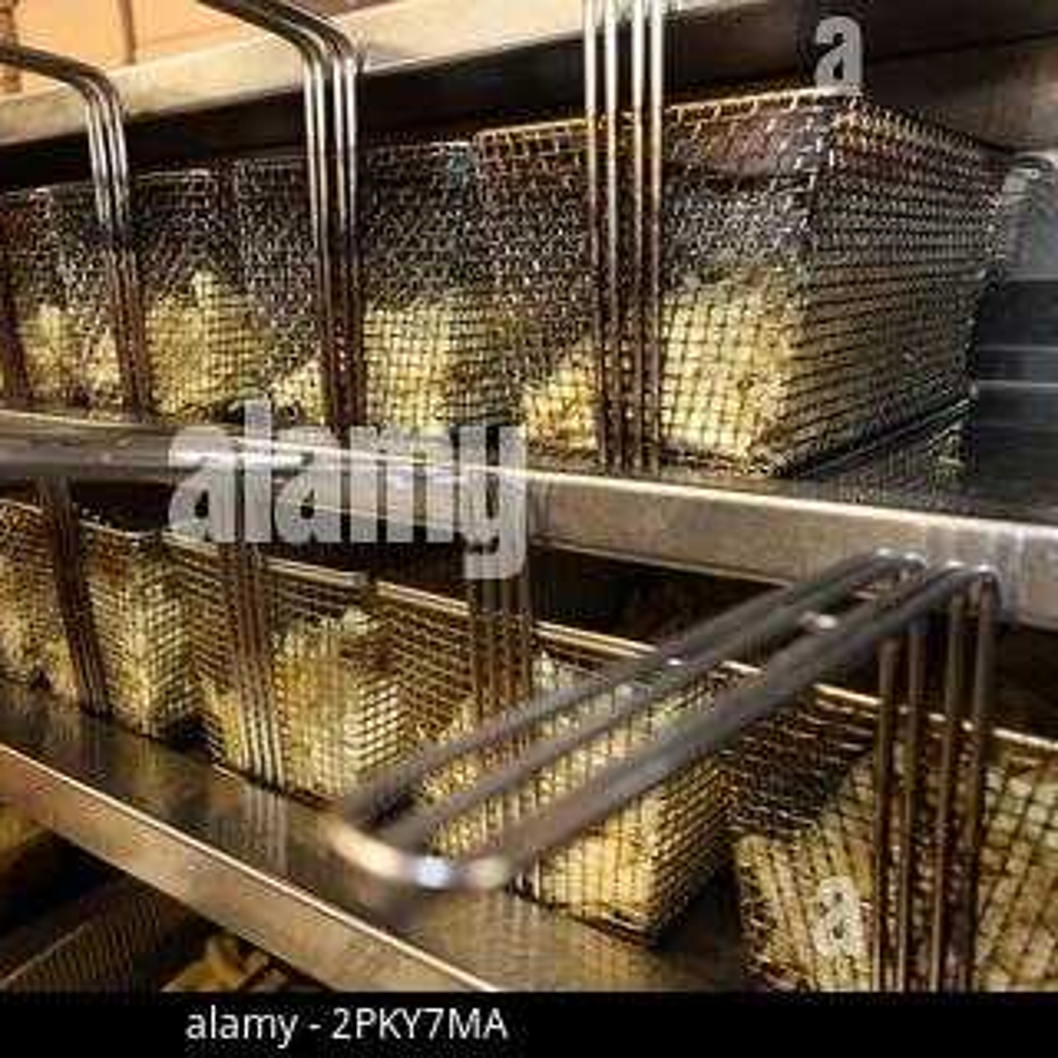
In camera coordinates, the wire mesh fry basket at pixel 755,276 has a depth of 62.2 cm.
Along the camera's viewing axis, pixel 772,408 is 62.6 cm out.
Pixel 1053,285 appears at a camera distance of 84.2 cm.
